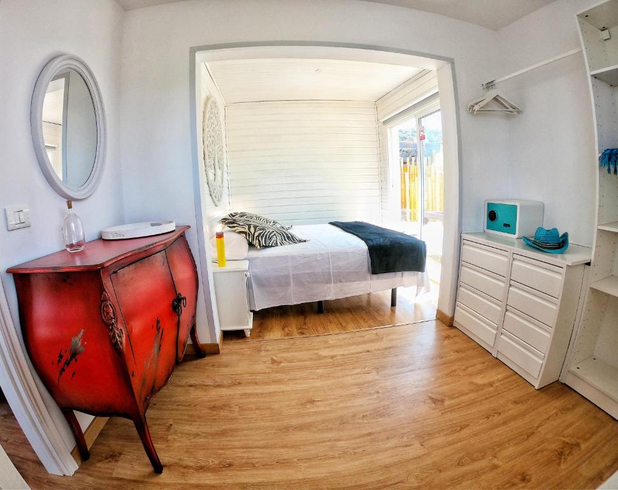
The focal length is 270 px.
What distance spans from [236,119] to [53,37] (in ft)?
10.4

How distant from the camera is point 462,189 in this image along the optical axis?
2379 millimetres

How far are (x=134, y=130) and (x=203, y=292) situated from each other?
1.31 m

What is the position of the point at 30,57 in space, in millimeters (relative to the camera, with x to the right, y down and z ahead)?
(-1305, -879, 1261)

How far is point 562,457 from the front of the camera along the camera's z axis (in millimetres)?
1335

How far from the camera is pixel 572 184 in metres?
2.01

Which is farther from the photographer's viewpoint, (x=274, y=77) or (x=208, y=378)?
(x=274, y=77)

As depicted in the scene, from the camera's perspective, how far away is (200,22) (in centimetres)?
194

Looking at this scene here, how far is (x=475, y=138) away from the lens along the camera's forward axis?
2354 mm

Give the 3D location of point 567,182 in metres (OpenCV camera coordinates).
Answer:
(1.95, -0.47, 2.04)

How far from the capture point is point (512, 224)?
2184 mm

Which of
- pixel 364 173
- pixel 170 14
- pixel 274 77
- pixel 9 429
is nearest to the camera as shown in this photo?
pixel 9 429

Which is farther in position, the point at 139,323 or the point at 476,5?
the point at 476,5

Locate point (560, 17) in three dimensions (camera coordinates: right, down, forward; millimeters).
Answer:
(1818, -1643, 1947)

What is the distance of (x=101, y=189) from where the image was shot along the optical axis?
1772 millimetres

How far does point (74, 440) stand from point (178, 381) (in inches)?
24.2

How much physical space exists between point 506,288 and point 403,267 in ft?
3.16

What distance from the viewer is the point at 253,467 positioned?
133cm

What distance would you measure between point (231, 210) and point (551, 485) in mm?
4474

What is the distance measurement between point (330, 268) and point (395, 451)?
5.24ft

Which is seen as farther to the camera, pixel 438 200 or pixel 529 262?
pixel 438 200

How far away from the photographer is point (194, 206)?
81.1 inches

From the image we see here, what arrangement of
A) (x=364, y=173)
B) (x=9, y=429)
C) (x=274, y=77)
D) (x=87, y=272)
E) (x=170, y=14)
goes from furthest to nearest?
(x=364, y=173) → (x=274, y=77) → (x=170, y=14) → (x=9, y=429) → (x=87, y=272)
